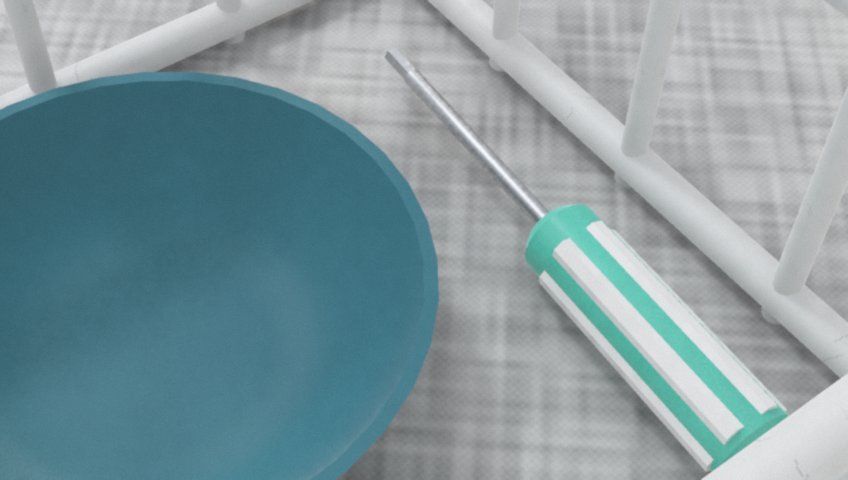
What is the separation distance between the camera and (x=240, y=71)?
0.338 m

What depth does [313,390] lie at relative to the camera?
0.883 feet

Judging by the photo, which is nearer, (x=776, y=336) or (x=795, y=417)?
(x=795, y=417)

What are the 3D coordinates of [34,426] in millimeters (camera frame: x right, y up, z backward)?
(-82, -39, -265)

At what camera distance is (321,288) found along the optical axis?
0.285 metres

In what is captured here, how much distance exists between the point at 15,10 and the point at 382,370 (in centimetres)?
12.3

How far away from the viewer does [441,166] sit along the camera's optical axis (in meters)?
0.318

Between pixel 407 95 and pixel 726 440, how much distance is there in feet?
0.430

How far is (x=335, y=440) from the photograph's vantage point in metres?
0.250

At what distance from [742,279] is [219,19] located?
15.1cm

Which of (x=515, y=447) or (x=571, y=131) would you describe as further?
(x=571, y=131)

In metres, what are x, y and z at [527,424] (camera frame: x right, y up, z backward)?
(0.022, -0.040, -0.272)

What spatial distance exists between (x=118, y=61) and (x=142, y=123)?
3.5cm

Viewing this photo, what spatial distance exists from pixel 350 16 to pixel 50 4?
0.084 m

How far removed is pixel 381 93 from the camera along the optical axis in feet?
1.096

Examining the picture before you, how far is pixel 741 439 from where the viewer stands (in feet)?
0.819

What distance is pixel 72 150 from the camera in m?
0.295

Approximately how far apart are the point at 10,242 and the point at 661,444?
0.152 metres

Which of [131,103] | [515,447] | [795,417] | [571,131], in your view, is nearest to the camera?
[795,417]

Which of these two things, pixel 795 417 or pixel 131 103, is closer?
pixel 795 417

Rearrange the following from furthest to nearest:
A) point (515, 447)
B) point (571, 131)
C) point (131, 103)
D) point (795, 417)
point (571, 131), point (131, 103), point (515, 447), point (795, 417)

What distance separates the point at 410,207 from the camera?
27.1 centimetres

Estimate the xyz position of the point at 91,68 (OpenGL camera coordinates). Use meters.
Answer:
(-0.085, 0.044, -0.322)
